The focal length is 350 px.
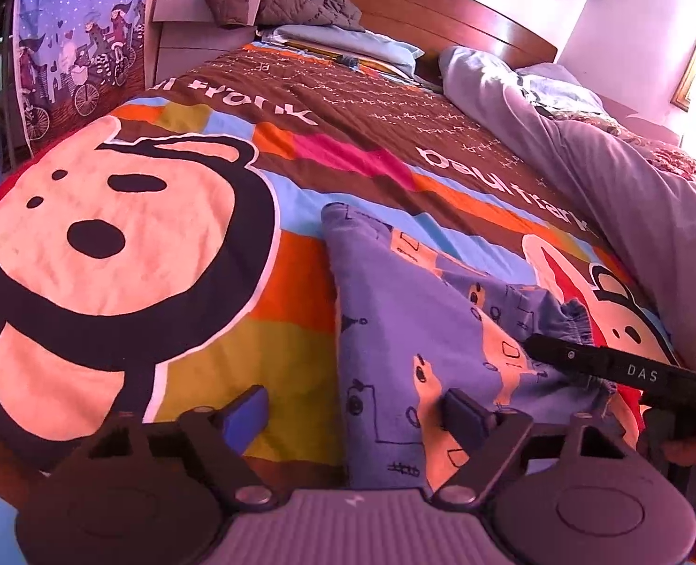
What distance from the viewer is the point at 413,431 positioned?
0.428 ft

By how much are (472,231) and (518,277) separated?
0.233 feet

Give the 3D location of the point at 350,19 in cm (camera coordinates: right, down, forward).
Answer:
(0.3, -121.7, 127.0)

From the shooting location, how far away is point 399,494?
57 millimetres

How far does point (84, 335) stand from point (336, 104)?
0.611m

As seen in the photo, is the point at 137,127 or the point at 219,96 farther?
the point at 219,96

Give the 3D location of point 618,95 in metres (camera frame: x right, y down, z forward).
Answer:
(1.285, -0.943, 1.111)

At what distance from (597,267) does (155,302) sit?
594 millimetres

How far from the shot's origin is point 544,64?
4.444 ft

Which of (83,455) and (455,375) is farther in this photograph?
(455,375)

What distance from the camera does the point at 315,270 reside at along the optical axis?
0.235m

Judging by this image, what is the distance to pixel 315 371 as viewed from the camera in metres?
0.175

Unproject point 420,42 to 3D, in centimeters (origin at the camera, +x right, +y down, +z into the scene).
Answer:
(35.3, -122.6, 143.2)

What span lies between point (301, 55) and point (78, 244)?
1.189m

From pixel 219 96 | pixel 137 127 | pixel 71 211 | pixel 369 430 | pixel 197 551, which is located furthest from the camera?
pixel 219 96

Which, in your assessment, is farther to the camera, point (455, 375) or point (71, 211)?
point (71, 211)

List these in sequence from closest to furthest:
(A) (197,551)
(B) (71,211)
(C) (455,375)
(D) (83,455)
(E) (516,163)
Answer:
(A) (197,551)
(D) (83,455)
(C) (455,375)
(B) (71,211)
(E) (516,163)

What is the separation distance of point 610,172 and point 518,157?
0.952 feet

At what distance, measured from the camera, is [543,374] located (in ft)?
0.585

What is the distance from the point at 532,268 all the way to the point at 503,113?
742 millimetres

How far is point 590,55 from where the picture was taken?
1.258 metres

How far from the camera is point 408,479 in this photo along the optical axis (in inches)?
4.64

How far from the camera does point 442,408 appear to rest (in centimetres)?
14.0
